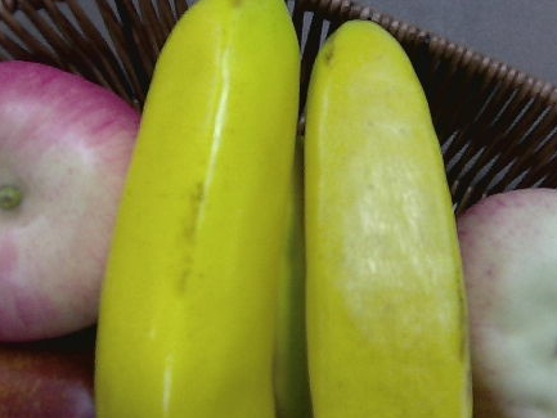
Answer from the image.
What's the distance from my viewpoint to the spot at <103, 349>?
5.2 in, roughly.
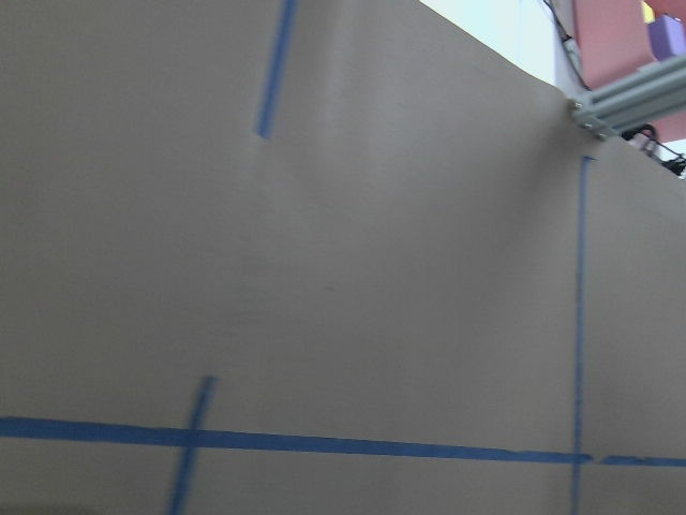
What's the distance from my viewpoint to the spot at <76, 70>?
11.5 in, roughly.
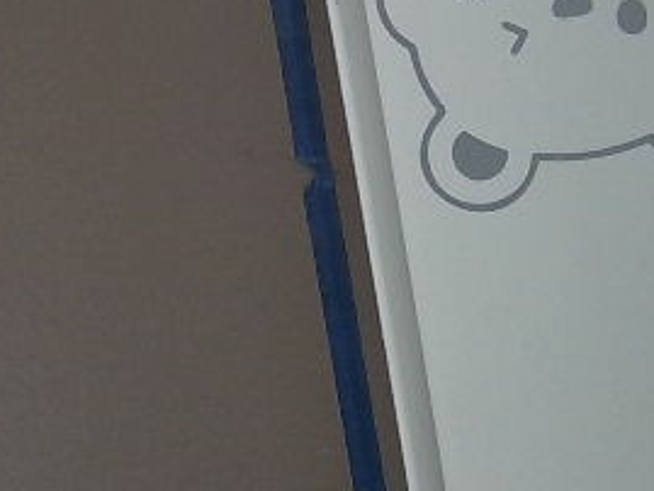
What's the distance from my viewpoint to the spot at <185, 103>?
13.5 in, roughly.
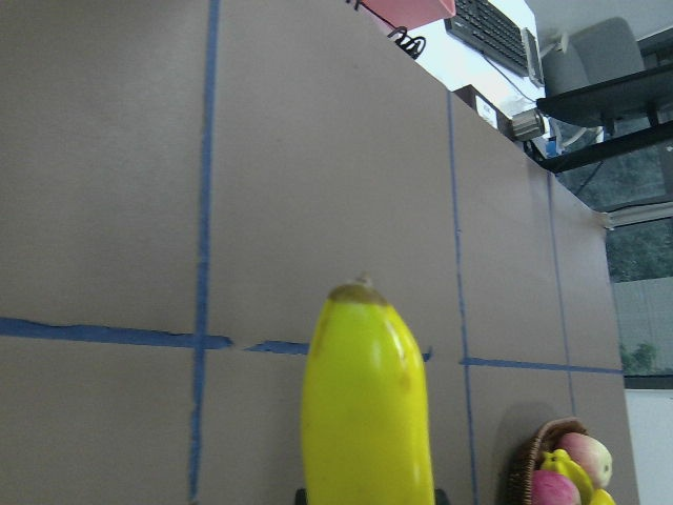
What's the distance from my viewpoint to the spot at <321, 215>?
18.6 in, roughly.
